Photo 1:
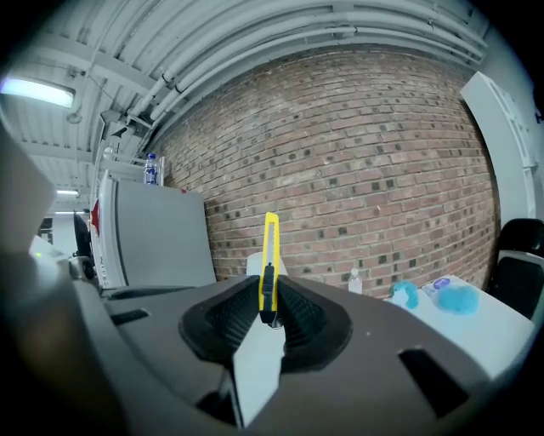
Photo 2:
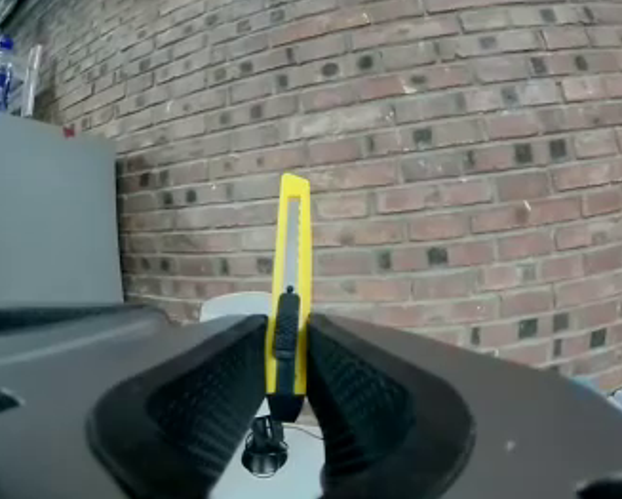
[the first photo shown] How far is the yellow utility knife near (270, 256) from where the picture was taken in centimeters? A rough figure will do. 13
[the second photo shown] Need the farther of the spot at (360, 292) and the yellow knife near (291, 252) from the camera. spot at (360, 292)
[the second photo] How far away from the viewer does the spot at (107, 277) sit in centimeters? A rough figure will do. 64
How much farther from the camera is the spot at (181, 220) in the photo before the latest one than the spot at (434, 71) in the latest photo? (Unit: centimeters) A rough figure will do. 12
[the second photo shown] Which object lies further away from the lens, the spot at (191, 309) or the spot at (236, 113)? spot at (191, 309)
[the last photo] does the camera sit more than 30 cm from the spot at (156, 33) yes
